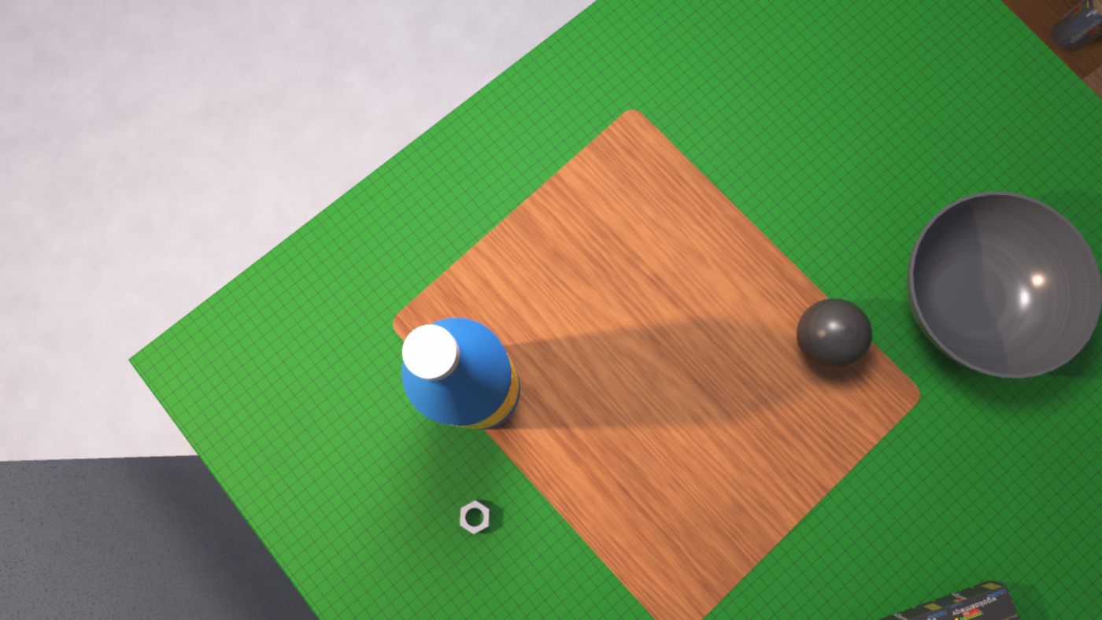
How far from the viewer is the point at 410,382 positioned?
52.7 cm

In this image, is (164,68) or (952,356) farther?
(164,68)

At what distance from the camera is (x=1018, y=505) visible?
711 mm

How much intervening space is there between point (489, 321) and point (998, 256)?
0.49 meters

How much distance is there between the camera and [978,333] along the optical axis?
0.73 meters

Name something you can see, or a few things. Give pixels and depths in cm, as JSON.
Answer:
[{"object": "nut", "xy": [467, 524], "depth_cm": 69.7}, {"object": "bottle", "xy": [460, 374], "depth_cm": 47.6}]

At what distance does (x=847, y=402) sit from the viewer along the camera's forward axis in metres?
0.73

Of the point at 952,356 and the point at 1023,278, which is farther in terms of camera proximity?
the point at 1023,278

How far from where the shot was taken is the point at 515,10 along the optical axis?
1.55 metres

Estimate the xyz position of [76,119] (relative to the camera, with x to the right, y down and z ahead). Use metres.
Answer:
(-0.932, -0.375, 1.520)

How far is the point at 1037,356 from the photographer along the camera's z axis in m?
0.70

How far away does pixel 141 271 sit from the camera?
4.810 ft

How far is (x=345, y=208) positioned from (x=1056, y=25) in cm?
147.5

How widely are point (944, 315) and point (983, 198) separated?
0.11 metres

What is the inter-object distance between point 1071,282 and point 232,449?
0.79 m

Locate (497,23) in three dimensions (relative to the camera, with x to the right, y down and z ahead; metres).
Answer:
(-0.106, -0.573, 1.550)

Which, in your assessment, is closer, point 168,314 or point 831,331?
point 831,331

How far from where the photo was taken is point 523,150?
30.40 inches
